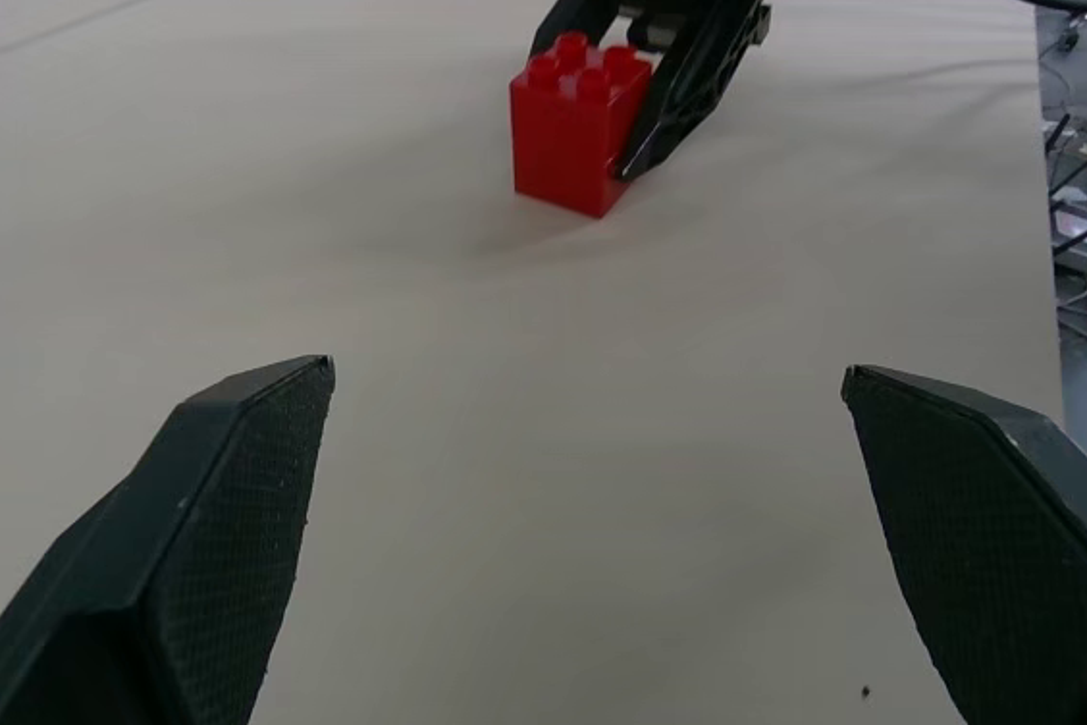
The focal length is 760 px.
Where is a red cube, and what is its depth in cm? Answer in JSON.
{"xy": [577, 126], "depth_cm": 22.6}
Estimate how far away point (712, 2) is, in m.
0.24
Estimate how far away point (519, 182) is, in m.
0.25
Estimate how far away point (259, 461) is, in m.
0.08
